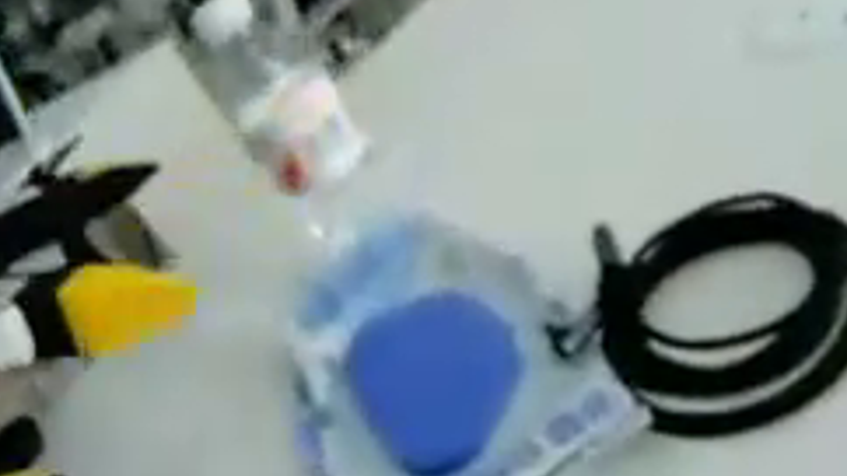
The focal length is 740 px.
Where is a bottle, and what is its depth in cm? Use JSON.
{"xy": [260, 71], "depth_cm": 37.7}
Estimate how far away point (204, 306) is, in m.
0.50
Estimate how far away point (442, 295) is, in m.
0.35
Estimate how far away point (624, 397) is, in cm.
24.4
